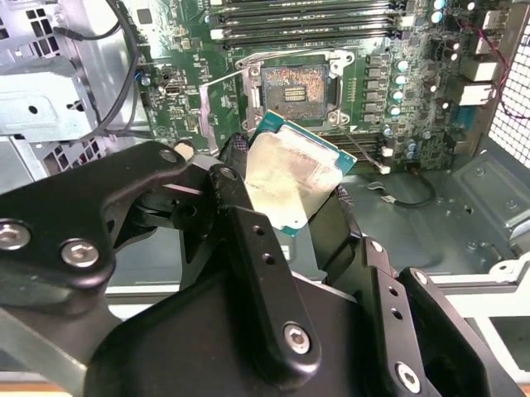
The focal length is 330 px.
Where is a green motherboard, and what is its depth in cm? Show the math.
Pixel: (373, 72)
Edges: (138, 85), (493, 85)
Span in pixels = 493 - 138 = 355 px
Real span: about 30.3 cm
Distance = focal length * real span / span in pixels = 330 * 30.3 / 355 = 28.2 cm
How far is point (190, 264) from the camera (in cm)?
10.2
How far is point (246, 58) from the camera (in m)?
0.282
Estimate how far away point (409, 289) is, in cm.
10.7
